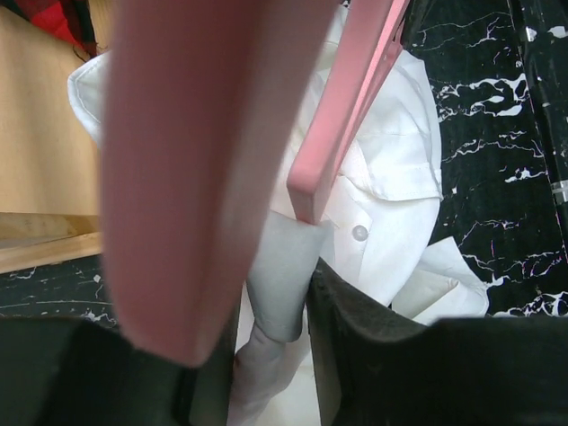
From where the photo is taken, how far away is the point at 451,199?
0.341 metres

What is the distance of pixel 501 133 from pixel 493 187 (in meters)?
0.054

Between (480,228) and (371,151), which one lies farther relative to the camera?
(480,228)

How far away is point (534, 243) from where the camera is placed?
34.5 cm

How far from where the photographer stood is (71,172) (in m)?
0.312

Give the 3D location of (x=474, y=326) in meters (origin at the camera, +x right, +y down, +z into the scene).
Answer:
(0.018, 0.011, 0.034)

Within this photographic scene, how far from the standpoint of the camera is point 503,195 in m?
0.345

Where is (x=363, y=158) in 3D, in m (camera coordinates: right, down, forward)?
(0.056, -0.038, 0.250)

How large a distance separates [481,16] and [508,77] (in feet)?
0.217

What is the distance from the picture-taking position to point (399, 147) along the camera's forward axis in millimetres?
276

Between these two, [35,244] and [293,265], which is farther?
[35,244]

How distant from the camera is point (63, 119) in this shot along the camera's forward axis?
1.025 feet

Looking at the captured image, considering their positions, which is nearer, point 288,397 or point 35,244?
point 35,244

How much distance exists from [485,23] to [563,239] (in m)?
0.227

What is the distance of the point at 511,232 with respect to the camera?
0.344m

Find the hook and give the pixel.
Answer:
(186, 159)

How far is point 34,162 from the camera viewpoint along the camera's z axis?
31.0 centimetres

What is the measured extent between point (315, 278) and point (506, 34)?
14.71 inches
